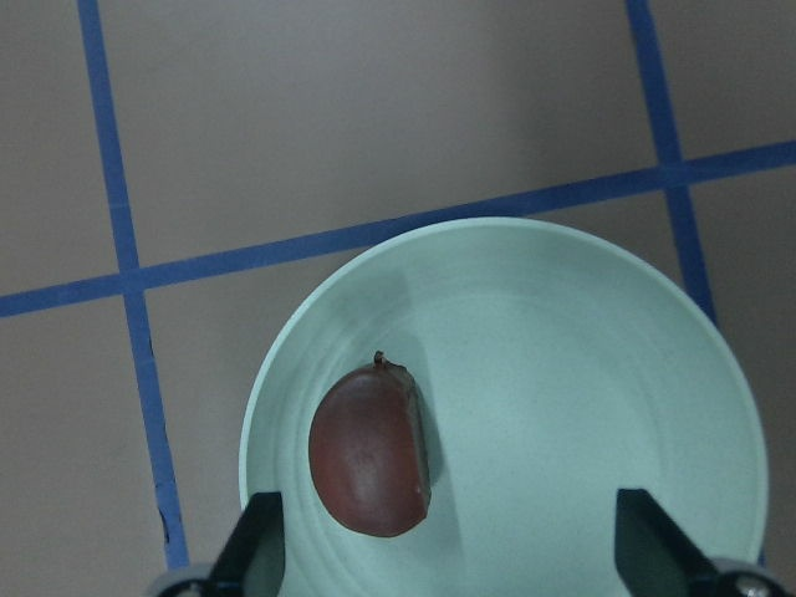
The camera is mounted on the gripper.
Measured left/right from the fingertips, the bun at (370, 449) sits 2.4 centimeters left.
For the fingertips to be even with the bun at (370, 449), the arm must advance 4.7 centimeters.
